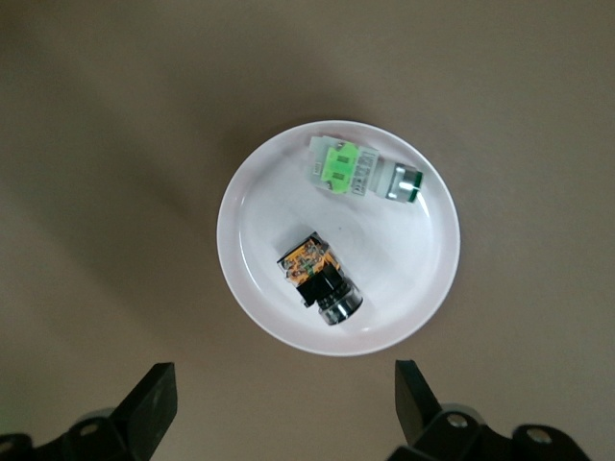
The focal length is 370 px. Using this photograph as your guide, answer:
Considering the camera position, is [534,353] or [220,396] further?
[220,396]

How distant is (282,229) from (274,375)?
5.36 inches

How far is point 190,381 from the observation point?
1.154 ft

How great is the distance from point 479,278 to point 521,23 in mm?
181

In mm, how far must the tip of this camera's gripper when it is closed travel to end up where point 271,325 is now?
151

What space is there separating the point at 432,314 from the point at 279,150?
0.179m

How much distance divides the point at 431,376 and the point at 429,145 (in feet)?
0.625

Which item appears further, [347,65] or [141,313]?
[141,313]

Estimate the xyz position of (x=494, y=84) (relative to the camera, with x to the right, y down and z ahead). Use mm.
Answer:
(129, -104, 258)

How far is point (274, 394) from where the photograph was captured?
0.340 metres

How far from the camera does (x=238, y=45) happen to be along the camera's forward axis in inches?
10.96

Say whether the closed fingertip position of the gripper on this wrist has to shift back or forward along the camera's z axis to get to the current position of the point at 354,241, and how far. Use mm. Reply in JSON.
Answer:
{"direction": "forward", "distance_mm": 134}

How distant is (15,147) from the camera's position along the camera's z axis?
0.325 meters

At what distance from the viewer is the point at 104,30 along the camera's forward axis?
0.955 feet

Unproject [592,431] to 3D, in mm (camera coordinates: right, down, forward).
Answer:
(230, 163, 301)

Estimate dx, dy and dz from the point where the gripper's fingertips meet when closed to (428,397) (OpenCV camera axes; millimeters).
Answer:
(48, -7, -46)

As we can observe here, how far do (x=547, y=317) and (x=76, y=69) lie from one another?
0.426m

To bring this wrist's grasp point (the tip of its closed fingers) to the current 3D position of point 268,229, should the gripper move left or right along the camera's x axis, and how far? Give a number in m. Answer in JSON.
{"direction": "left", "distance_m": 0.023}

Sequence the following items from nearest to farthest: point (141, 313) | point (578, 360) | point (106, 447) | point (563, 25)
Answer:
point (106, 447) < point (563, 25) < point (578, 360) < point (141, 313)

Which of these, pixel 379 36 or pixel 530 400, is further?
pixel 530 400

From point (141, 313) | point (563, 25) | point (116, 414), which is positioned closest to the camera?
point (116, 414)

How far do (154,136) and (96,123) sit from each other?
0.053 m

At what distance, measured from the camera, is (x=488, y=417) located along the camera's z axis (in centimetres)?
31.3

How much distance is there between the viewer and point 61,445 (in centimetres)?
9.8

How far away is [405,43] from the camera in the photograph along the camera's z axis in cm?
26.1

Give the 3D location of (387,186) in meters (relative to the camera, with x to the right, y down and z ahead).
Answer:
(0.054, -0.031, 0.257)

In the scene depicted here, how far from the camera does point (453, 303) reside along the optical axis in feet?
0.972
